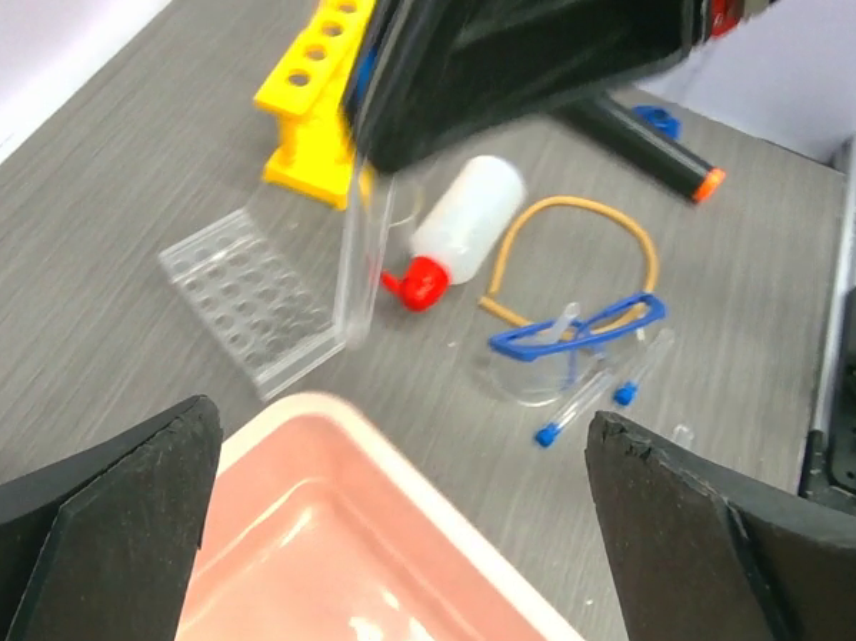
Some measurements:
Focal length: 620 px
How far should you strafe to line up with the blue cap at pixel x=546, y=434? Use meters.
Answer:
For the blue cap at pixel x=546, y=434: 0.103 m to the right.
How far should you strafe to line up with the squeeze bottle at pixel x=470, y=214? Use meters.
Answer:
For the squeeze bottle at pixel x=470, y=214: 0.049 m to the right.
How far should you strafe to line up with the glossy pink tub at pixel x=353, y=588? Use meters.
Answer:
For the glossy pink tub at pixel x=353, y=588: 0.036 m to the left.
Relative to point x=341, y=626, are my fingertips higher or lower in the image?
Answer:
In the image, the fingertips appear higher than point x=341, y=626.
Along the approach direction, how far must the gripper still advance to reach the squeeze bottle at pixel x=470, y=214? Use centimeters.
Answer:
31.2 cm from the fingertips.
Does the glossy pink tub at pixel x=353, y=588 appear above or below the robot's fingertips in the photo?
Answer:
In the photo, the glossy pink tub at pixel x=353, y=588 is below the robot's fingertips.
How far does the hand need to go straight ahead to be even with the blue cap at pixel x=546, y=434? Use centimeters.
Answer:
16.3 cm or so.
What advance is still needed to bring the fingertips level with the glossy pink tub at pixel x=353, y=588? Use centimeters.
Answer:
Around 5.5 cm to go.
